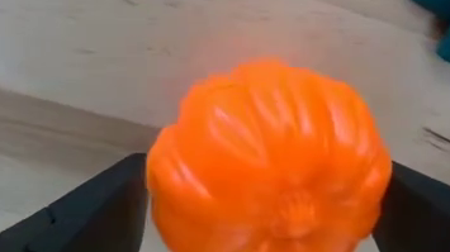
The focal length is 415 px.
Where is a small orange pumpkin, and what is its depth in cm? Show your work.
Pixel: (266, 176)
Edge pixels: (159, 231), (374, 123)
Size in pixels = √((374 − 159)² + (231 − 123)²) = 241 px
Real size ≈ 4.9 cm
Distance = focal length × real size / size in pixels = 415 × 4.9 / 241 = 8.4 cm
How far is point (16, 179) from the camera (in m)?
0.11
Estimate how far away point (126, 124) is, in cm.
11.1
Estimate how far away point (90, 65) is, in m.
0.10
